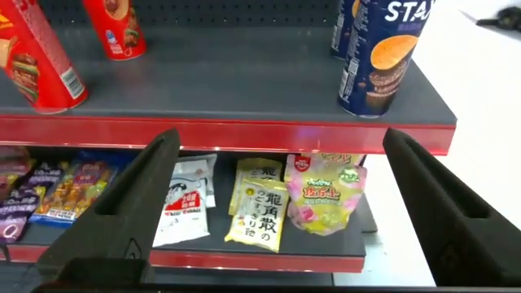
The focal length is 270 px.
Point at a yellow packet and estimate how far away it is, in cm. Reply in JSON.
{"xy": [256, 229], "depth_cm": 66.6}
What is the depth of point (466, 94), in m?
2.098
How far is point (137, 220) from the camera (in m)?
0.085
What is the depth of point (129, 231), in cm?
7.9
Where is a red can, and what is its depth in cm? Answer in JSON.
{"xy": [111, 12], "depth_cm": 39.5}
